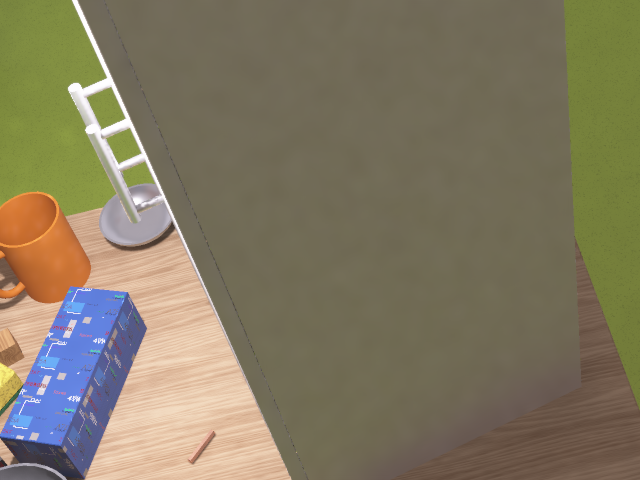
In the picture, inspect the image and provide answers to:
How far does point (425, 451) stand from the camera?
1149 mm

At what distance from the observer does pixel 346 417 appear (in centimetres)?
105.2

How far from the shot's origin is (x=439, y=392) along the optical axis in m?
1.09

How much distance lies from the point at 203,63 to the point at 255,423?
1.958 ft

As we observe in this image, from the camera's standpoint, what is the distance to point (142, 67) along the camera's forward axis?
705mm

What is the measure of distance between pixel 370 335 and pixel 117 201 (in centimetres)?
58.2

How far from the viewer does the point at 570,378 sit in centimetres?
116.4

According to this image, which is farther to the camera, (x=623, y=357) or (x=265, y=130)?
(x=623, y=357)

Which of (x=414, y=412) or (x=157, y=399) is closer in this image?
(x=414, y=412)

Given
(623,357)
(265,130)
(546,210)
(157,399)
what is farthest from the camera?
(623,357)

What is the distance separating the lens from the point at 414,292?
966mm

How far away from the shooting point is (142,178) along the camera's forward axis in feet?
7.89

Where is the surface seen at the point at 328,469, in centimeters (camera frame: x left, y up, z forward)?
(-0.8, -21.9, 110.0)

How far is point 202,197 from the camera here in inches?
31.40

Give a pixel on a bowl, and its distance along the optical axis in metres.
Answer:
[134, 233], 1.441 metres

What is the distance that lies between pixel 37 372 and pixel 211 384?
0.617 ft

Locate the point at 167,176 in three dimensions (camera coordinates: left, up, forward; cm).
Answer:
(10.3, 4.3, 78.2)

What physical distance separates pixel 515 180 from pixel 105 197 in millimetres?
1590
